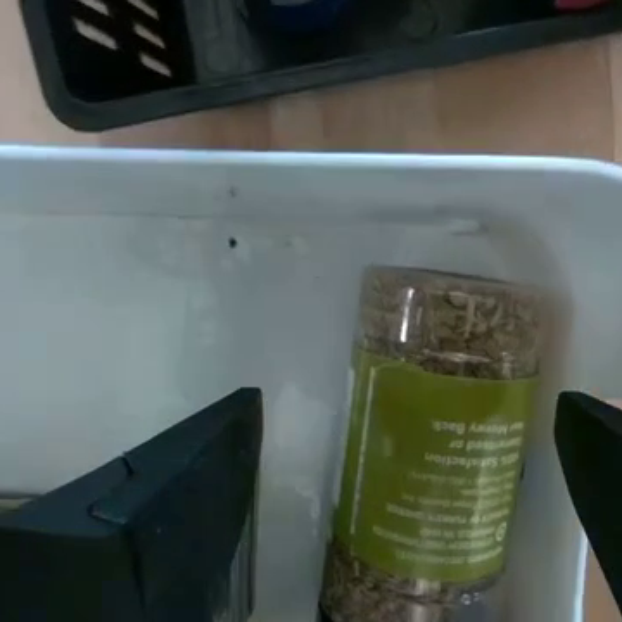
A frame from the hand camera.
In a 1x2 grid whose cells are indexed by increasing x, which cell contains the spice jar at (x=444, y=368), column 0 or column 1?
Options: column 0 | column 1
column 1
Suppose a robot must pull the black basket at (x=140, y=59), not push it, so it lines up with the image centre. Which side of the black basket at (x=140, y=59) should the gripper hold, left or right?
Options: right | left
right
